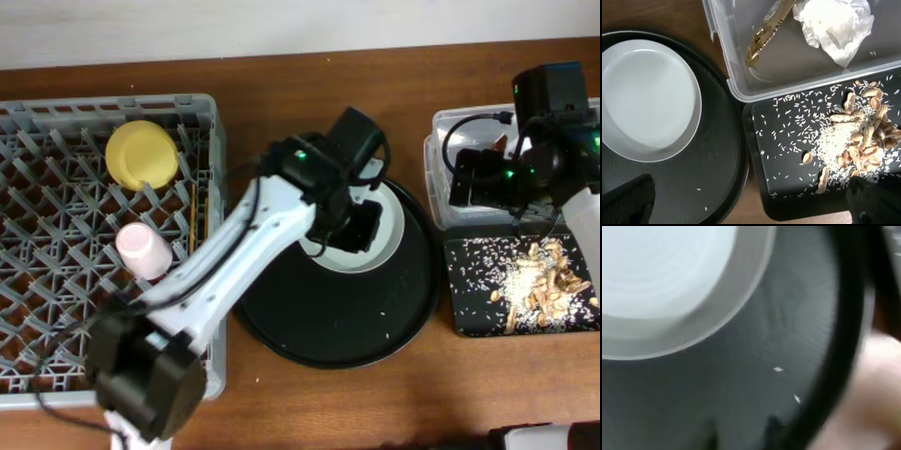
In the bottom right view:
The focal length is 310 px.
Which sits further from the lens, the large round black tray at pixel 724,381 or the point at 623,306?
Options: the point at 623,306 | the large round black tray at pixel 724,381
the large round black tray at pixel 724,381

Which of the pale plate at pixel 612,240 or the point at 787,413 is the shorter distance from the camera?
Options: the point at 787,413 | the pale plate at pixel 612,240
the pale plate at pixel 612,240

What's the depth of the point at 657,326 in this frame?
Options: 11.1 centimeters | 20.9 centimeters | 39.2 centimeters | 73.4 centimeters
20.9 centimeters

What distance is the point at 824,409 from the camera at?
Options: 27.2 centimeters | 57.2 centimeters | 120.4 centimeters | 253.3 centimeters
27.2 centimeters

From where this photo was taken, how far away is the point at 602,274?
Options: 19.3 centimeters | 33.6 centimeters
19.3 centimeters

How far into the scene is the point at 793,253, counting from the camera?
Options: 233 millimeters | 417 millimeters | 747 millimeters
233 millimeters

